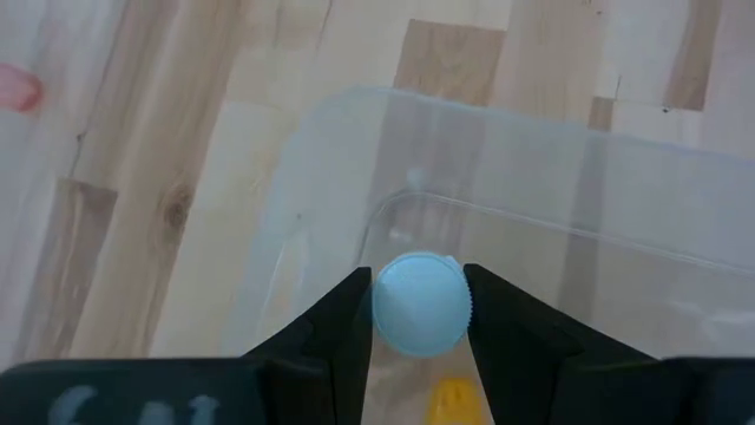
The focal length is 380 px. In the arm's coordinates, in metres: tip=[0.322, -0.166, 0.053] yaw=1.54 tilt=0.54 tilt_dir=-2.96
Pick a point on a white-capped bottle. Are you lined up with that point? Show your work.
White-capped bottle: at (421, 303)
Where the gripper would land: (416, 283)
Error right in the image ≈ 0.002 m
Error up in the image ≈ -0.005 m
Image right, in the arm's axes = (cos(yaw), sin(yaw)) = (cos(1.54), sin(1.54)) = (0.031, 1.000)
Image up, in the arm's axes = (-sin(yaw), cos(yaw)) = (-1.000, 0.031)
Move = error right × image right + error up × image up = 0.002 × (0.031, 1.000) + (-0.005) × (-1.000, 0.031) = (0.005, 0.002) m
New position = tip + move = (0.322, -0.166) + (0.005, 0.002) = (0.327, -0.164) m
Distance to move = √(0.005² + 0.002²) = 0.005 m
Lined up (within 0.02 m)? 0.005 < 0.02, so yes
